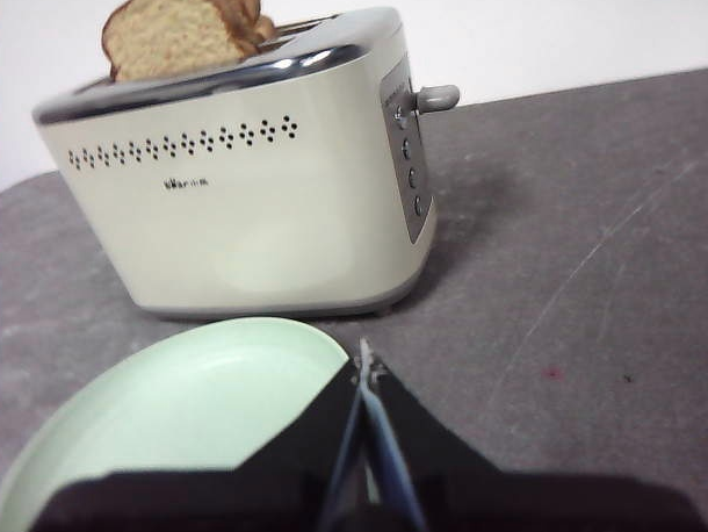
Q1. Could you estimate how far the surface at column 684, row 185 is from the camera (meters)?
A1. 0.420 meters

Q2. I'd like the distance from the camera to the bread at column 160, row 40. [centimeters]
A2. 33.3 centimeters

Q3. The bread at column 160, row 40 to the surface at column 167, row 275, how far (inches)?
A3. 6.2 inches

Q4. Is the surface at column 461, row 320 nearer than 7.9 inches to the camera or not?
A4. no

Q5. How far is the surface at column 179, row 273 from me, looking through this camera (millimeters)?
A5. 380 millimeters

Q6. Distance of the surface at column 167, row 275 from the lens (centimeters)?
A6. 38.6 centimeters

